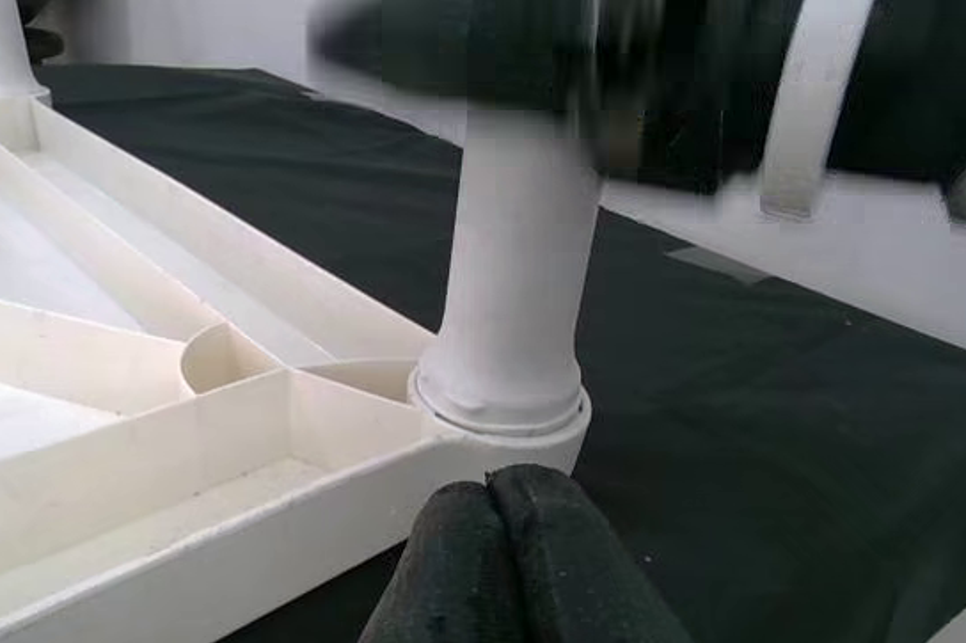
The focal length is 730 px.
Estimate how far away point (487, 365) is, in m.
0.21
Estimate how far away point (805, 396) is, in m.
0.33
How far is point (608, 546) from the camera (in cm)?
7.5
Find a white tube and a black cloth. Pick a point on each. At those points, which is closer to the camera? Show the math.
White tube: at (499, 373), depth: about 21.5 cm
Black cloth: at (796, 457), depth: about 28.8 cm
Depths: 21.5 < 28.8
Closer to the camera: white tube
